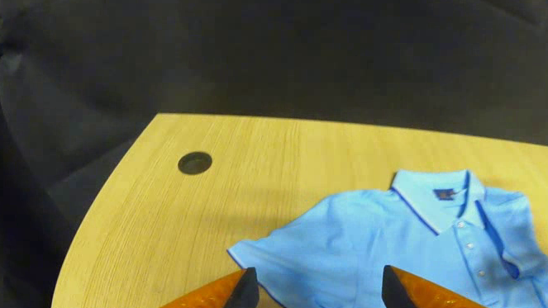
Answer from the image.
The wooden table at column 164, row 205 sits 13 in from the camera.
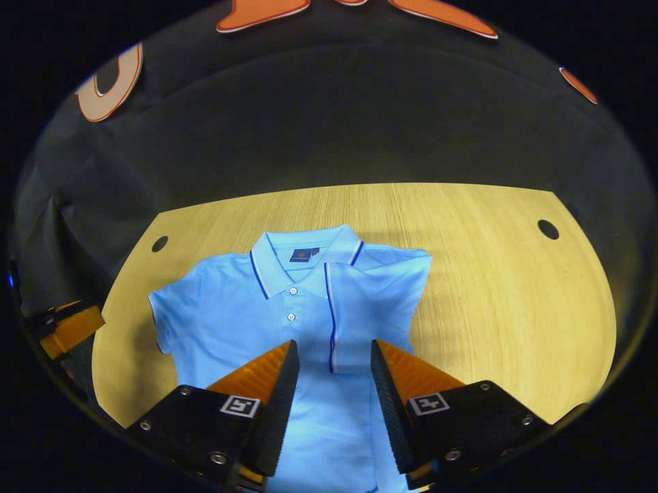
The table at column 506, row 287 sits 8 in from the camera.
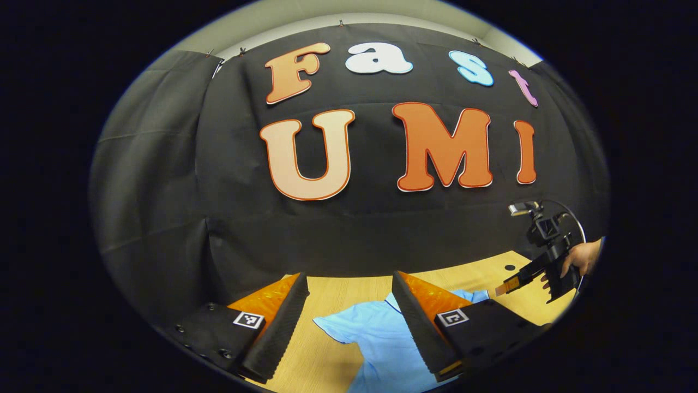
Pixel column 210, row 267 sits 19 in from the camera.
